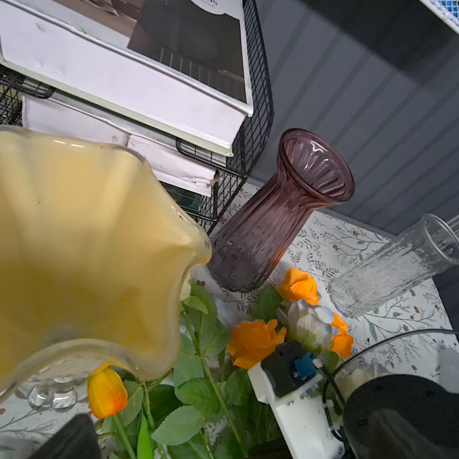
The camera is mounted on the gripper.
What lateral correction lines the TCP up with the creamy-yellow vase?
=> 14.1cm to the left.
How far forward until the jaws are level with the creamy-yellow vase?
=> 11.8cm.
